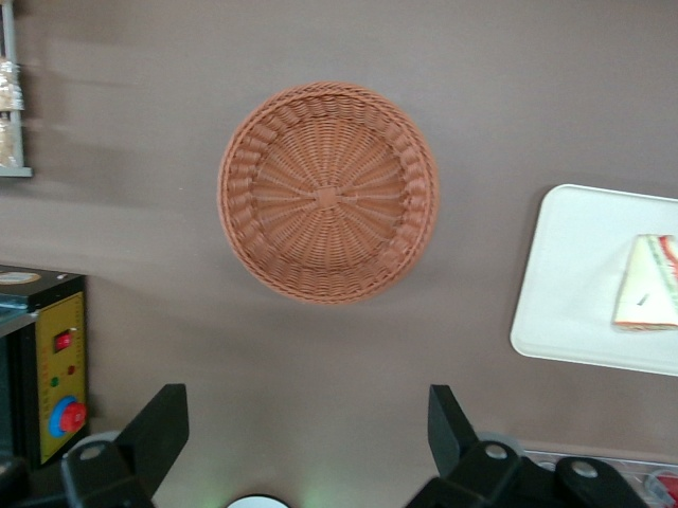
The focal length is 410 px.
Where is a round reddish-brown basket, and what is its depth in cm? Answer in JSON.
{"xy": [328, 175], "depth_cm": 58.2}
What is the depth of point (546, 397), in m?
0.65
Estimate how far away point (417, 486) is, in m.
0.69
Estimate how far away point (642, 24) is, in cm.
54.2
